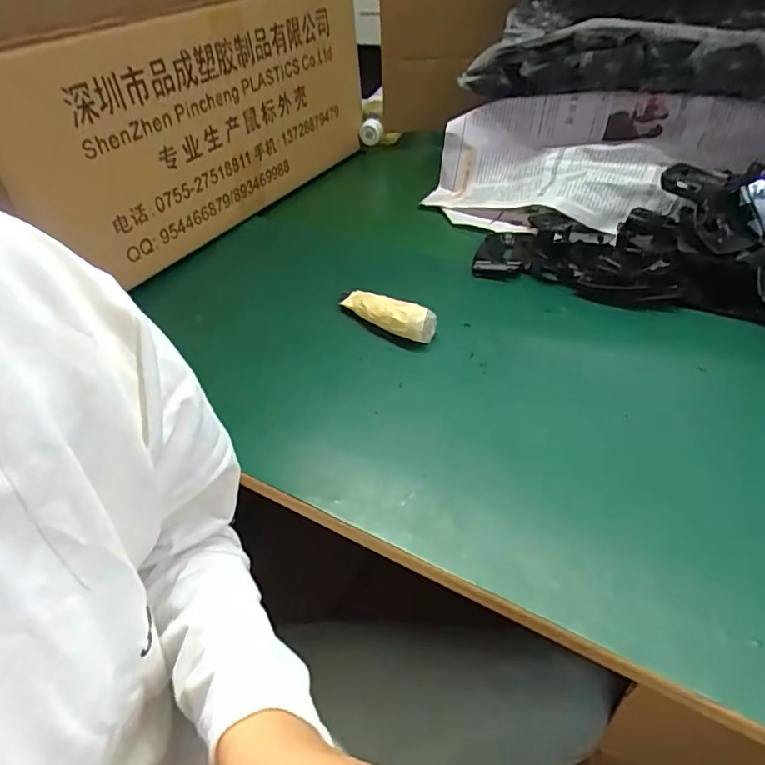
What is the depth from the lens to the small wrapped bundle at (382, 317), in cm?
44.9
